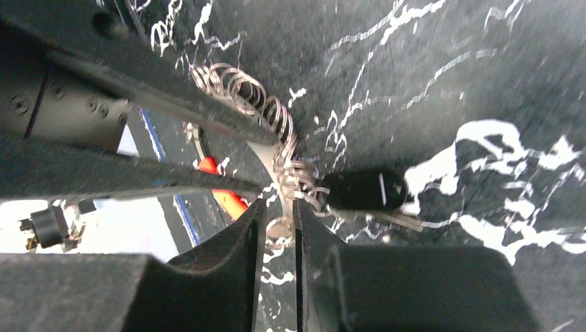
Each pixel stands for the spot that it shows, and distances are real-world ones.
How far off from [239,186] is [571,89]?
4.82 inches

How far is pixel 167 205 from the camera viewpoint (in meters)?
0.340

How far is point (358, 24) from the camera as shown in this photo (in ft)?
0.443

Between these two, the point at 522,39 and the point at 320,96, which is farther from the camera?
the point at 320,96

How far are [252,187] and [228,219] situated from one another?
0.412ft

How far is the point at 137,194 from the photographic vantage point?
11.0 centimetres

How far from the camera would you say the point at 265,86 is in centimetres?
18.6

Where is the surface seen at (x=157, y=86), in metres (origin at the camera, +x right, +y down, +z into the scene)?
(-0.048, -0.029, 0.106)

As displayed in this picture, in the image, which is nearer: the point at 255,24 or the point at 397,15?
the point at 397,15

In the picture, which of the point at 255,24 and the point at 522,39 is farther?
the point at 255,24

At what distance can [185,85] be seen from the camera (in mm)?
113

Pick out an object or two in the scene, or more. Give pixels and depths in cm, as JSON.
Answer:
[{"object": "key", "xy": [363, 190], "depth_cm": 15.2}]

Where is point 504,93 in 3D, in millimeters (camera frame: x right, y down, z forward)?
(74, -26, 104)

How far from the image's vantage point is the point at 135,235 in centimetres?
46.9

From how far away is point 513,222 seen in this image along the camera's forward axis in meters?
0.111

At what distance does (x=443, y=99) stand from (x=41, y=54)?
0.474 feet

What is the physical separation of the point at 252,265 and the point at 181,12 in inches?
8.63

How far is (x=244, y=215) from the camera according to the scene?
0.115 metres
